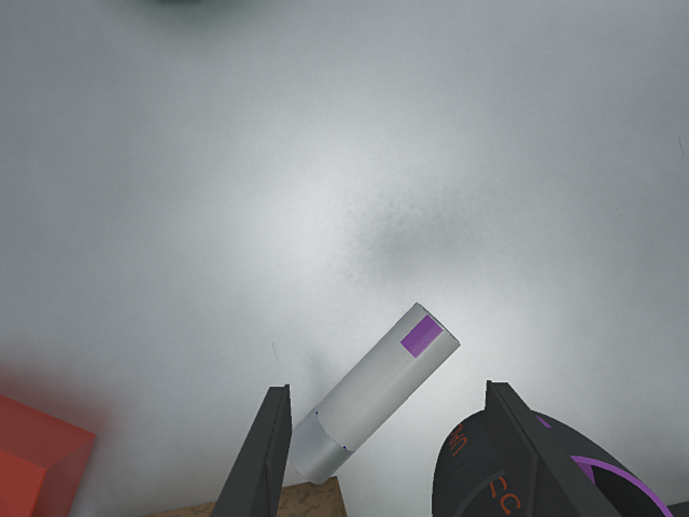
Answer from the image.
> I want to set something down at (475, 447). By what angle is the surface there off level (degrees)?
86°
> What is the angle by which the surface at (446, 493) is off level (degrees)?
88°
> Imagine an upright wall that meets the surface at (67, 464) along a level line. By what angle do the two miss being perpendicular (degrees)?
90°
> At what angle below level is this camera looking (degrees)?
85°
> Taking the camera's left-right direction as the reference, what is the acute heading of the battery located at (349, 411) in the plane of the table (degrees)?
47°
